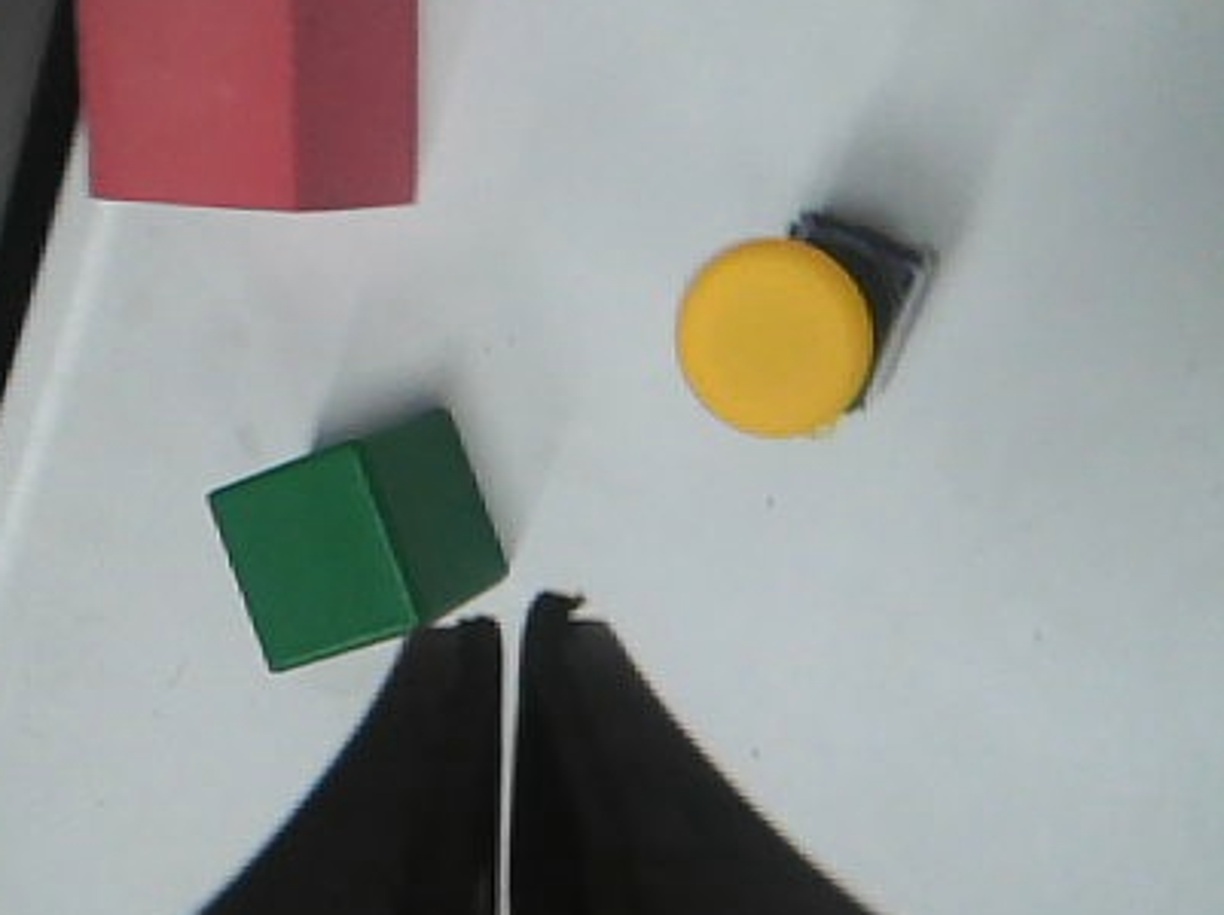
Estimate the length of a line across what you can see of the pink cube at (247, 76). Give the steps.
True size: about 8.1 cm
Edge pixels: (83, 76), (416, 76)
Size in pixels = 416 - 83 = 333 px
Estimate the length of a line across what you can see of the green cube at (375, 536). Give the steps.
True size: about 6.5 cm
Edge pixels: (239, 586), (480, 498)
Size in pixels = sqrt((480 - 239)^2 + (586 - 498)^2) = 257 px
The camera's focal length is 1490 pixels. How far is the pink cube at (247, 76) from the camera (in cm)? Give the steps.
Distance from the camera = focal length * true size / size in pixels = 1490 * 8.1 / 333 = 36.2 cm
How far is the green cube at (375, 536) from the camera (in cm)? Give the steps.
Distance from the camera = focal length * true size / size in pixels = 1490 * 6.5 / 257 = 37.7 cm
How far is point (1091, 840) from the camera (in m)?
0.34
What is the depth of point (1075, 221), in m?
0.32
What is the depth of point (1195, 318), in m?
0.32
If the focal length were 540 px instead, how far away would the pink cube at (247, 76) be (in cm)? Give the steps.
Distance from the camera = focal length * true size / size in pixels = 540 * 8.1 / 333 = 13.1 cm
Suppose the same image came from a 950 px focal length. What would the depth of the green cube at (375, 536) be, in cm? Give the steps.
Distance from the camera = focal length * true size / size in pixels = 950 * 6.5 / 257 = 24.0 cm
